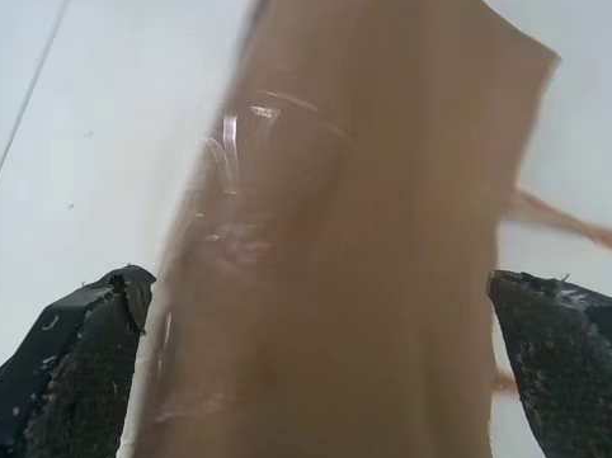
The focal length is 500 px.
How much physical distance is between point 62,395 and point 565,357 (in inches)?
2.92

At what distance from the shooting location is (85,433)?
0.069 m

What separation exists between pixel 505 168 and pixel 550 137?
0.080ft

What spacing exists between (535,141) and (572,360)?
154mm

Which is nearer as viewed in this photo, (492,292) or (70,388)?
(70,388)

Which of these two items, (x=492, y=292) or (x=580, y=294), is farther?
(x=492, y=292)

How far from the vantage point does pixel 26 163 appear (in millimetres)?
282

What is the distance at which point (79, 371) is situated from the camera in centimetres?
6.8

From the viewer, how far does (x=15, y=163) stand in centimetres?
28.3

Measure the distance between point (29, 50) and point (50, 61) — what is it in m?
0.024

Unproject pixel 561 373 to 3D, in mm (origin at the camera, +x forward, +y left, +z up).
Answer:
(81, -41, -23)

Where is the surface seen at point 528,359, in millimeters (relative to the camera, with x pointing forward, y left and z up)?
(91, -40, -24)

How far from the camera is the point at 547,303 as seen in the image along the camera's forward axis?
3.36 inches

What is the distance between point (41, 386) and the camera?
0.060 m

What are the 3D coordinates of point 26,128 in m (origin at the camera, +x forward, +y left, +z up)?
(0.293, 0.168, 0.061)

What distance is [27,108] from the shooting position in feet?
0.984

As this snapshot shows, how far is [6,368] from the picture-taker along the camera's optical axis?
63mm

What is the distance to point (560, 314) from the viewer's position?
0.268 ft

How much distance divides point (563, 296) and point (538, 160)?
14.1 cm

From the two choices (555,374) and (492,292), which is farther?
(492,292)
